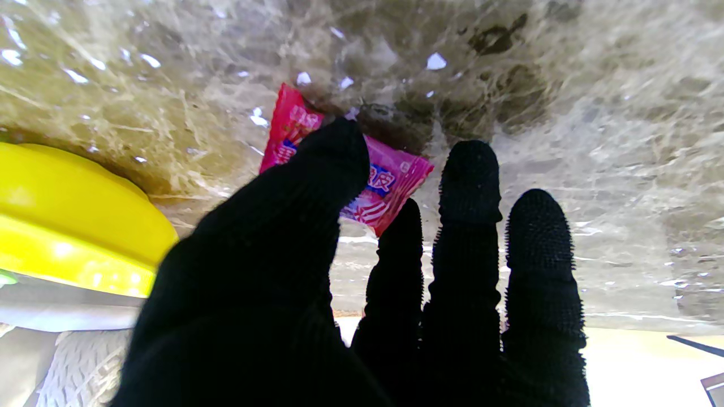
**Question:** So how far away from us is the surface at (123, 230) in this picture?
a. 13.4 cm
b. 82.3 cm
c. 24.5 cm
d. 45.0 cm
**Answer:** a

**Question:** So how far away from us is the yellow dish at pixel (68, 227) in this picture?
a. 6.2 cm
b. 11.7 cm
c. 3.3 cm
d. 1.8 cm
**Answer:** b

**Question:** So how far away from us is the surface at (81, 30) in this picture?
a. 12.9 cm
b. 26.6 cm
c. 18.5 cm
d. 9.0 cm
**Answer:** d

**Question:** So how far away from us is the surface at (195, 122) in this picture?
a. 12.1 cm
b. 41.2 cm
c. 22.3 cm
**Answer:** a

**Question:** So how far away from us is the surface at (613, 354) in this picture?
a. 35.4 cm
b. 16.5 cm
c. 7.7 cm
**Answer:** a

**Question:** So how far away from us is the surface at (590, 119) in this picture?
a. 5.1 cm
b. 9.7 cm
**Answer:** b

